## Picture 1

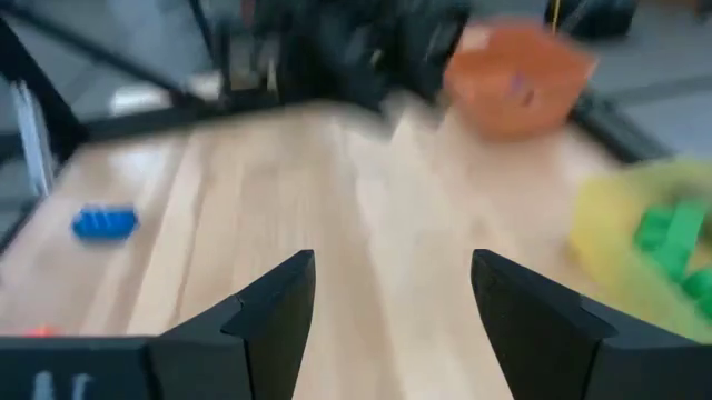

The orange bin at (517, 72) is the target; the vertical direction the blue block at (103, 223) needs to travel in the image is up.
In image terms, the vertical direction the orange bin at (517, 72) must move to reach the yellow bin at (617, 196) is down.
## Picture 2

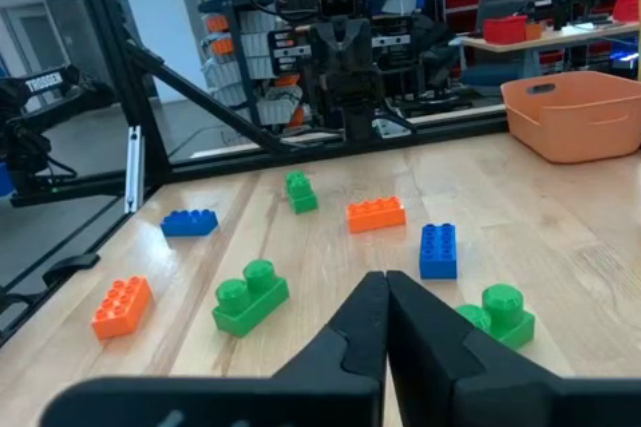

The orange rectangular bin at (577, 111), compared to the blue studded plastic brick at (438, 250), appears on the right side in the image.
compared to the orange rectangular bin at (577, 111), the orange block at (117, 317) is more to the left in this shot.
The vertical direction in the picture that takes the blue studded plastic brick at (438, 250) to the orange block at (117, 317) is down.
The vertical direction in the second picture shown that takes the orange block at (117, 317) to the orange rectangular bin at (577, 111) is up.
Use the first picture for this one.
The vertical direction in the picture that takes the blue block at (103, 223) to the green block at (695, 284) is down.
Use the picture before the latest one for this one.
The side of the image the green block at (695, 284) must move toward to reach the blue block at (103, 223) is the left.
